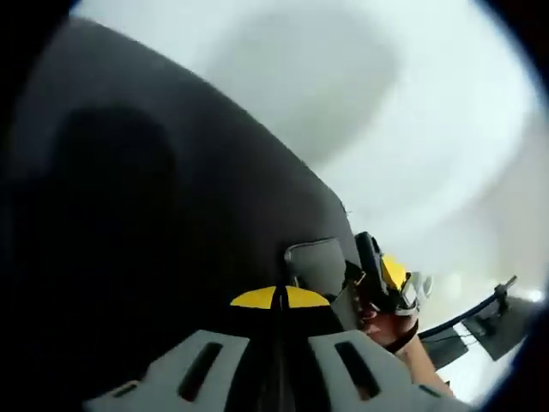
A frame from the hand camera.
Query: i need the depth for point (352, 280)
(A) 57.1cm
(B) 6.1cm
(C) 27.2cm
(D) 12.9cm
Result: (C)
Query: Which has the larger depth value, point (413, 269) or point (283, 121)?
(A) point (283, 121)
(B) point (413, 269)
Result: (B)
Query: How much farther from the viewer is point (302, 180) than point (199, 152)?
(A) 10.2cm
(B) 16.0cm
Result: (B)
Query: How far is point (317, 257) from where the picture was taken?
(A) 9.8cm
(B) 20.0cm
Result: (B)
